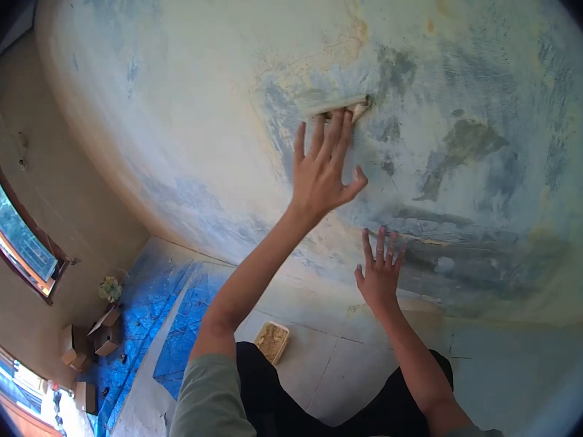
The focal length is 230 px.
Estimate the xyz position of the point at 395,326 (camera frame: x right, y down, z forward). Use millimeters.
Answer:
(191, 198, 347)

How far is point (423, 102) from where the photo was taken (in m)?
0.221

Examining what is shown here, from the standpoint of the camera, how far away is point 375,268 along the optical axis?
44.3 centimetres

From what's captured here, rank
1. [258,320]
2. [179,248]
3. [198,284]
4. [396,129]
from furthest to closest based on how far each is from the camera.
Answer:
[179,248] → [198,284] → [258,320] → [396,129]

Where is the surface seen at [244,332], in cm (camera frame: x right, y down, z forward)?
(-20.4, 48.7, 85.8)

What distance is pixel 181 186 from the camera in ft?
2.416

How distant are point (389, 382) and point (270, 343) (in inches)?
19.68

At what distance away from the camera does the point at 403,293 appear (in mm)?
573

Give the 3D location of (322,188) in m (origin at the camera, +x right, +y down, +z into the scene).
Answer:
(0.046, -0.044, 0.328)

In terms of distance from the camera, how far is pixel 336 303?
2.616 feet

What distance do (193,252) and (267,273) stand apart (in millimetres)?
1191

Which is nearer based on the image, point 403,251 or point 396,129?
point 396,129

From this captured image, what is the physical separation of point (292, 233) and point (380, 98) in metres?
0.237

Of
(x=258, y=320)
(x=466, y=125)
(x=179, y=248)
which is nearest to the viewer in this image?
(x=466, y=125)

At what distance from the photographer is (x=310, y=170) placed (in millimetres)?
320

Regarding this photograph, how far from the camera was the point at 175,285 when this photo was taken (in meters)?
1.212

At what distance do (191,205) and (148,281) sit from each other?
3.208 feet

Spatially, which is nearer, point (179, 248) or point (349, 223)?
point (349, 223)

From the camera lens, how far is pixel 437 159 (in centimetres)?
26.9

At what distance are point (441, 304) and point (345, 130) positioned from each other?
584 millimetres

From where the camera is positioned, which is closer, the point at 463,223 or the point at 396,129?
the point at 396,129

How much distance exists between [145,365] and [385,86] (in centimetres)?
151.9

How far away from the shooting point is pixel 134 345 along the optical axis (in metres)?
0.988
